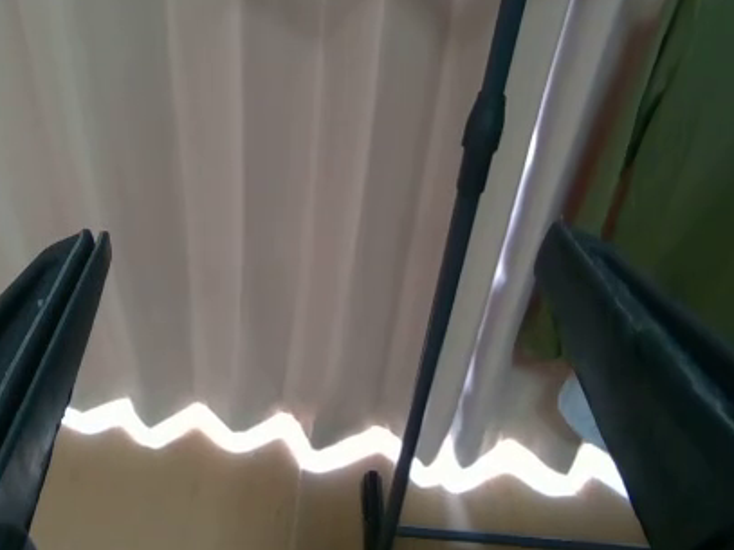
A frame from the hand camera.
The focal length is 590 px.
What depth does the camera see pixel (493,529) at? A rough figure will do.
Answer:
About 1.15 meters.
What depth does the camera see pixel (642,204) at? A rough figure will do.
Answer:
About 0.81 meters.
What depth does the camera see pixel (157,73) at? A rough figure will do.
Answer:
About 0.77 meters.
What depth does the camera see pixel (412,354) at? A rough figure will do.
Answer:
About 1.10 meters.
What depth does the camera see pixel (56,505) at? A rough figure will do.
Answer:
About 1.08 meters.
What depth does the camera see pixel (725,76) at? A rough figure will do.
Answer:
About 0.67 meters.
